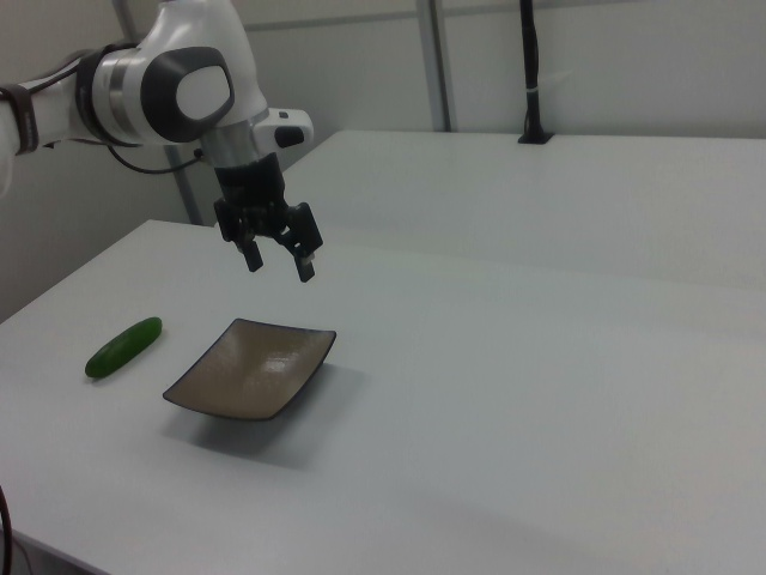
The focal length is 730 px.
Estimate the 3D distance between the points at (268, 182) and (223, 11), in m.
0.192
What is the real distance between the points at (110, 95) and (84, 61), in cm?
7.0
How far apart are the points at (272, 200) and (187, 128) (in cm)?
16.1
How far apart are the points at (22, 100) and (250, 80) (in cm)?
23.0
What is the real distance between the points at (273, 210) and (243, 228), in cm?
6.4
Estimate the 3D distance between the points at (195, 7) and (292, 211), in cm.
24.1
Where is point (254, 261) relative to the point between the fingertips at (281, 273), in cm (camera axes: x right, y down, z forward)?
-3.9, -1.6, 1.7
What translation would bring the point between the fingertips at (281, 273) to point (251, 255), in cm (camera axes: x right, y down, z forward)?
-4.1, -2.4, 1.2
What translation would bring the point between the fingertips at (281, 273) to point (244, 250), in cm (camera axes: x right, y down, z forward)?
-4.8, -3.0, 0.0
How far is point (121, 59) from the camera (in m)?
0.720
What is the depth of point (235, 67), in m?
0.773
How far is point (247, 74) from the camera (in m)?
0.788
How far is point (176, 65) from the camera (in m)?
0.701
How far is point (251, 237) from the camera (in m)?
0.952
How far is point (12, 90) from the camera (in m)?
0.690
